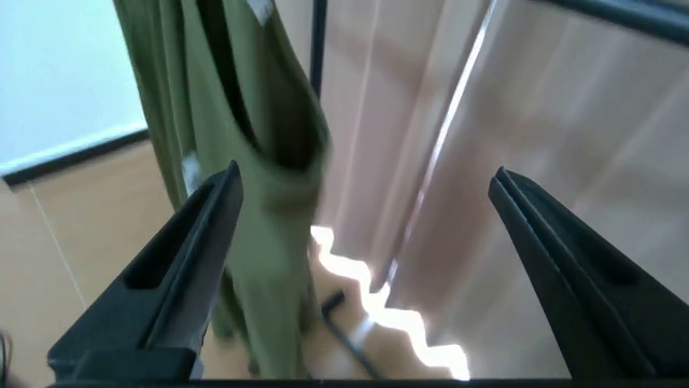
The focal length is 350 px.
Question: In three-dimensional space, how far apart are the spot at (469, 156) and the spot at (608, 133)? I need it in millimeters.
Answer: 195 mm

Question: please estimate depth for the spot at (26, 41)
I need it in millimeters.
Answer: 1184 mm

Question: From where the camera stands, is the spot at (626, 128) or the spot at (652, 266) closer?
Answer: the spot at (626, 128)

